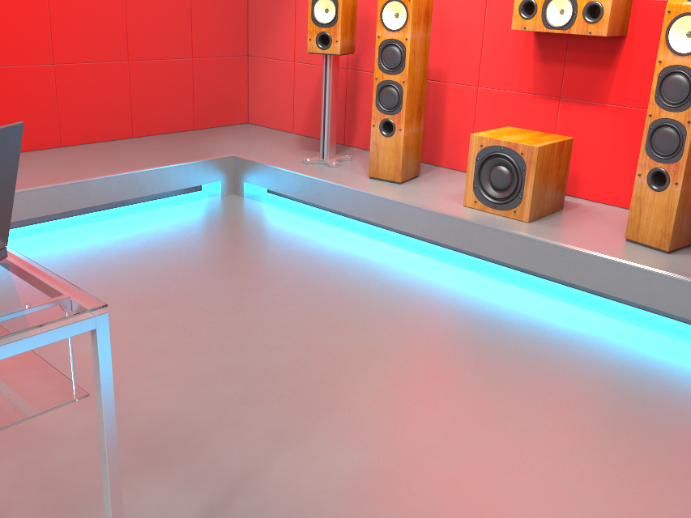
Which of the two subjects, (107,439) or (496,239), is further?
(496,239)

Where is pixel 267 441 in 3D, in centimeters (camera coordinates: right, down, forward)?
(-22, 52, 207)

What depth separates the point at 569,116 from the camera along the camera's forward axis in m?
3.71

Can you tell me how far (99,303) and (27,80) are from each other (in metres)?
3.39

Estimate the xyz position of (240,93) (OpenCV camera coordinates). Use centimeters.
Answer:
(-78, -124, 533)

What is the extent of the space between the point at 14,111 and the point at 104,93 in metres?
0.58

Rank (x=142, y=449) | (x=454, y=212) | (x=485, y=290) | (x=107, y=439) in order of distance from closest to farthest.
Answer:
(x=107, y=439), (x=142, y=449), (x=485, y=290), (x=454, y=212)

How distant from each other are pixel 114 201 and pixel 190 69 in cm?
148

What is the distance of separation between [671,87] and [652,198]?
1.51 ft

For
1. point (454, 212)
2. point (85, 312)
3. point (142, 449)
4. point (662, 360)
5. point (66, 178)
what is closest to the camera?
point (85, 312)

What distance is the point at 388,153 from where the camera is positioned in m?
3.88

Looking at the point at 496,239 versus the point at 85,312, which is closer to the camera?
the point at 85,312

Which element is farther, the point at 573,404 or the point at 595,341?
the point at 595,341

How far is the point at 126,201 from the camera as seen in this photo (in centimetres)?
416

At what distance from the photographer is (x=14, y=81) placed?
409cm

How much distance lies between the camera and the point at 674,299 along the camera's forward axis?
2.78 meters

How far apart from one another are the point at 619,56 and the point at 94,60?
3.04 metres

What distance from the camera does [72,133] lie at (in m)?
4.43

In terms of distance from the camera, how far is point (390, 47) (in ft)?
12.1

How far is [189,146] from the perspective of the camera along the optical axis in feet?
15.0

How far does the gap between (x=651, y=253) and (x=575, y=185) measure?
2.83ft

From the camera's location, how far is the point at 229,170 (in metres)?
4.41

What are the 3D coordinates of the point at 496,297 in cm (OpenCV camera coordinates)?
(66, 17, 313)
